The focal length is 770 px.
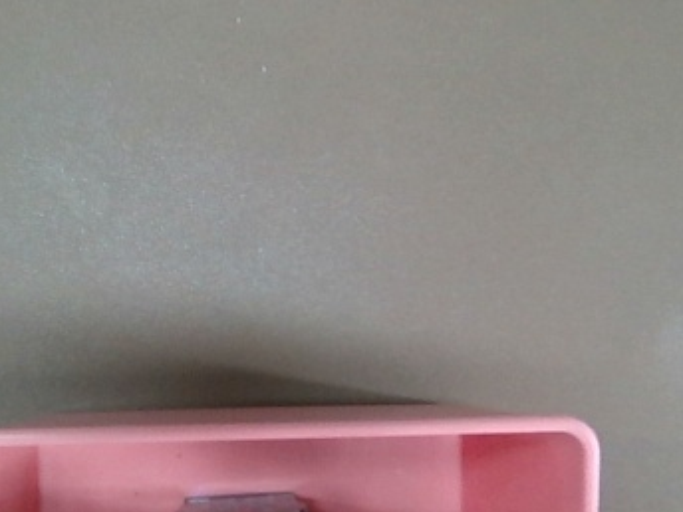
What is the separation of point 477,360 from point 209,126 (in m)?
0.108

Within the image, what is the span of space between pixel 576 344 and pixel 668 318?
3.2 cm

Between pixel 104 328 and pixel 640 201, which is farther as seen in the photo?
pixel 640 201

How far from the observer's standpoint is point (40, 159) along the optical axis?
0.220 m

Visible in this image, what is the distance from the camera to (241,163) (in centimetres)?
23.0

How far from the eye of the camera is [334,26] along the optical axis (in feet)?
0.777

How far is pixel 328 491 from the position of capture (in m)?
0.228

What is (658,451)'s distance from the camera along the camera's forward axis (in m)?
0.249

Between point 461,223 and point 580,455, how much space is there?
0.088m

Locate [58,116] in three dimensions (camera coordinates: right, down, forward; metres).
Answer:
(-0.083, -0.041, 0.221)

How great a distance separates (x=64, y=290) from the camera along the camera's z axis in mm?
220

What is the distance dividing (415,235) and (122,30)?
0.350 ft

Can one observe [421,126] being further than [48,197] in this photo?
Yes

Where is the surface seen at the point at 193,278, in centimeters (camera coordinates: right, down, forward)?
(-4.4, 0.7, 22.6)

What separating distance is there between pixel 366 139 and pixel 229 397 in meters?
0.088

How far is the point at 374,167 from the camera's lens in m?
0.237

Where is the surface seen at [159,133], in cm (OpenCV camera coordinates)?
(-5.4, -3.6, 22.6)

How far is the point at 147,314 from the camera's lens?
22.3 cm

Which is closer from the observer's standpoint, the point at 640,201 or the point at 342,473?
the point at 342,473

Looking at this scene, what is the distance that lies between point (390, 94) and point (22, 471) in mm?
152

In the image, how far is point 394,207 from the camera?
0.238 m
